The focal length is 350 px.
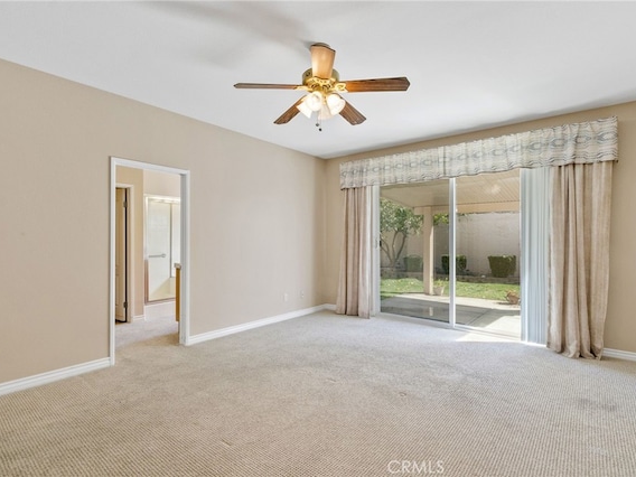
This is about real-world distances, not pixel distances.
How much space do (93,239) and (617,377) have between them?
4931 mm

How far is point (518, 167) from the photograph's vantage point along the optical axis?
4192 millimetres

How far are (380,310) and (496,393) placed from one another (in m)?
2.82

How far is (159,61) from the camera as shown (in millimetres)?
2764

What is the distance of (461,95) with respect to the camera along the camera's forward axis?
3.45 m

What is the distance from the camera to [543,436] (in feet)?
7.33

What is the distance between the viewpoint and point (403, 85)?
7.76ft

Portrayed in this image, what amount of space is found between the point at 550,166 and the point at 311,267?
3.55m

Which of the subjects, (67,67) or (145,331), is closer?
(67,67)

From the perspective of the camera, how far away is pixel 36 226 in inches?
115

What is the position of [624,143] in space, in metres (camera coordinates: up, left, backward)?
(0.97, -3.12, -3.63)

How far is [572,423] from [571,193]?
2.46 meters

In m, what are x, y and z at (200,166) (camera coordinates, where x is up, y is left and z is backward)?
(0.87, 1.41, -4.20)

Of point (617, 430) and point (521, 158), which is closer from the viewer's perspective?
point (617, 430)

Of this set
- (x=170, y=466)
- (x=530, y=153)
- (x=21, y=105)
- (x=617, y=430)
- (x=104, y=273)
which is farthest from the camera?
(x=530, y=153)

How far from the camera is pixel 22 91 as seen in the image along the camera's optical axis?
9.33 ft

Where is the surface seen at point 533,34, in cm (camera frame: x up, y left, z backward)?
(140, -147, -242)

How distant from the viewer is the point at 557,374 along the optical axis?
3.24m

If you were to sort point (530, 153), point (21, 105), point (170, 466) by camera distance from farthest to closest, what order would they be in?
point (530, 153), point (21, 105), point (170, 466)

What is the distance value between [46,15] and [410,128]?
3.66 m

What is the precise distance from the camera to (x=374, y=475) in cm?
186

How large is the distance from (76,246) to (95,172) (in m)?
0.71

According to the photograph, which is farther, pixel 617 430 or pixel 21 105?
pixel 21 105
